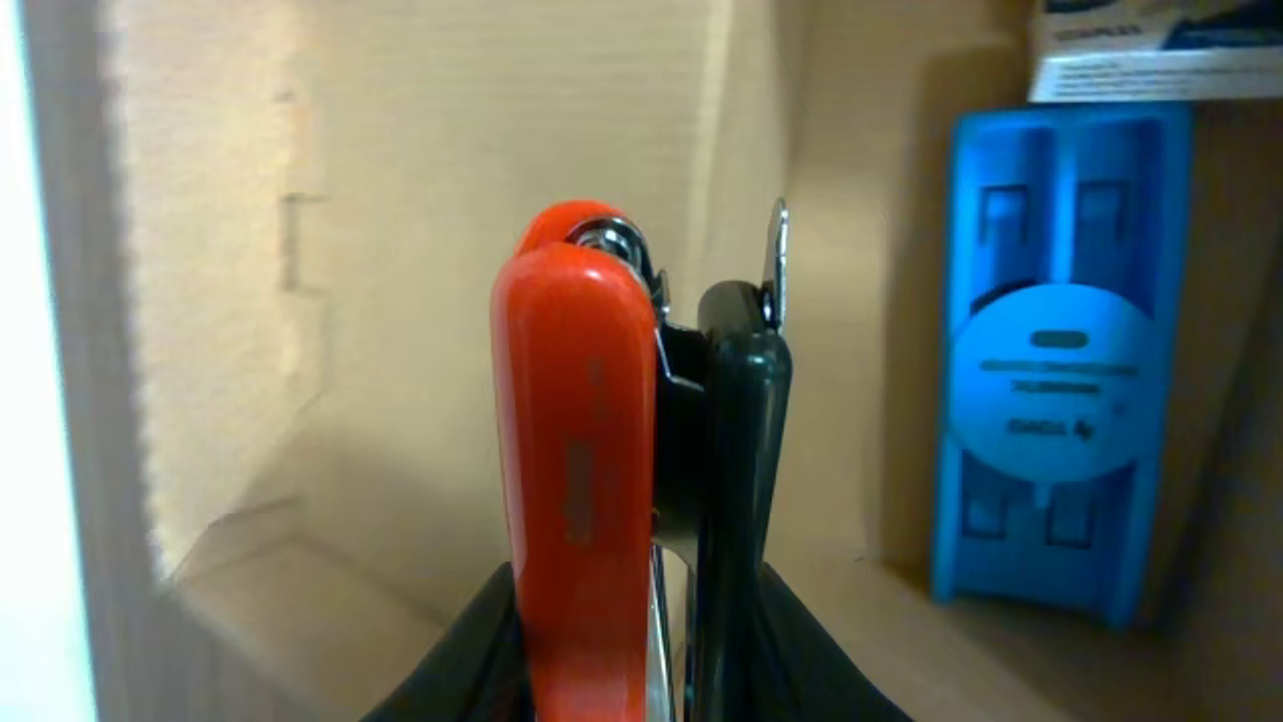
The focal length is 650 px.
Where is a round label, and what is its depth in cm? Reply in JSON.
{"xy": [1053, 362], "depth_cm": 17.1}
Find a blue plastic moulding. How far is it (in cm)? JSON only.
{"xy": [1071, 173], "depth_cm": 16.7}
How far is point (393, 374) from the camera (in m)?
0.176
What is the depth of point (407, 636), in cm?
17.6
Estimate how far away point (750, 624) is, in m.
0.075
